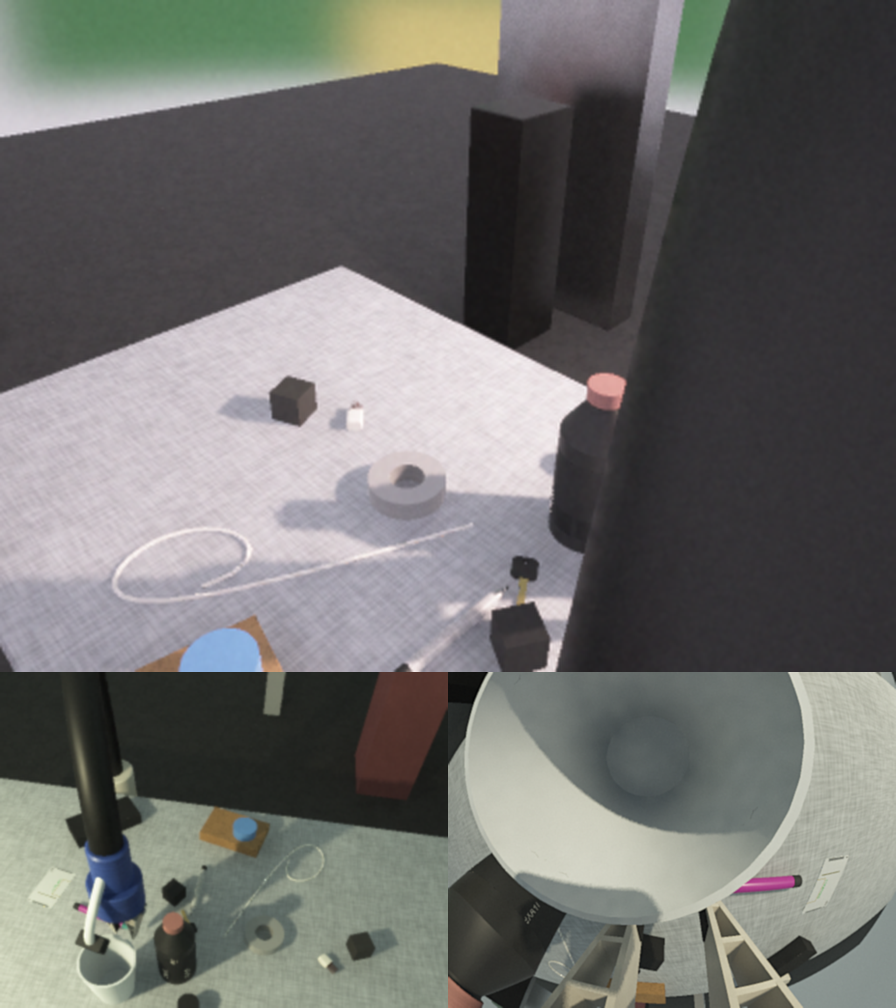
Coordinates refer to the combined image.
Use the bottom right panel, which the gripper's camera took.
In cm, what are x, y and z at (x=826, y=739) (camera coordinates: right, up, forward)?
(13.7, 8.9, 9.6)

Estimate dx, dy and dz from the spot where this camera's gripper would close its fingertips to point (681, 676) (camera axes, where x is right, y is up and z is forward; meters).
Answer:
(0.003, 0.089, -0.053)

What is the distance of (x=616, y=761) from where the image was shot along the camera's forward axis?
10.6cm

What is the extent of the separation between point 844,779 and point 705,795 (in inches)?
6.65

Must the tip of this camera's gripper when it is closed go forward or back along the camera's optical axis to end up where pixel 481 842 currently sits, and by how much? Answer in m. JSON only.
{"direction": "forward", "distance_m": 0.036}

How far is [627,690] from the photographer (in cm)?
6.1

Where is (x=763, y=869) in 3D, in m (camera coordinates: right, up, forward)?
(0.084, -0.027, 0.147)

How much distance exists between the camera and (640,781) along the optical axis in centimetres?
11.3

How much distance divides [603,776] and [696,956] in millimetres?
239

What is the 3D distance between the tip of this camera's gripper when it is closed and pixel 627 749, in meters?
0.094

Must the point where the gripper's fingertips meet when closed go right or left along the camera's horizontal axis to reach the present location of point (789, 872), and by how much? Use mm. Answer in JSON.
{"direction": "right", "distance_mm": 119}

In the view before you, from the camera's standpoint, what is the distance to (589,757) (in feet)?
0.284

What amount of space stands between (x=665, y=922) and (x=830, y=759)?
9.06 inches

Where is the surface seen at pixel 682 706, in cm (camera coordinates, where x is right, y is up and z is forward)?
(0.5, 6.4, 6.8)

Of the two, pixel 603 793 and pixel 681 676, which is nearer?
pixel 681 676

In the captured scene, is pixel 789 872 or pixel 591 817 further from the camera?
pixel 789 872

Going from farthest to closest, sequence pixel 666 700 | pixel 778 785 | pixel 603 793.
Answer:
1. pixel 603 793
2. pixel 666 700
3. pixel 778 785

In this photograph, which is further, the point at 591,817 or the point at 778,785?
the point at 591,817

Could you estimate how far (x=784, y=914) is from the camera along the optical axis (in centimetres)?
17.7

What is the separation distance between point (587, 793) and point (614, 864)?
0.047 metres

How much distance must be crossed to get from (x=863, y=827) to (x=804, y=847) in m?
0.115

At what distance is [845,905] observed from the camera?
0.187 m

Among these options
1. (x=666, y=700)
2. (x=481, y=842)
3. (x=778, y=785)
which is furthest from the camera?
(x=481, y=842)

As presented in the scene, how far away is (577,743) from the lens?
71 mm

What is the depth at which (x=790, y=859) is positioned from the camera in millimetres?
144

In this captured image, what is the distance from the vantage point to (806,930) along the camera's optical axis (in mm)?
201

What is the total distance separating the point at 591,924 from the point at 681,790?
18.2 cm
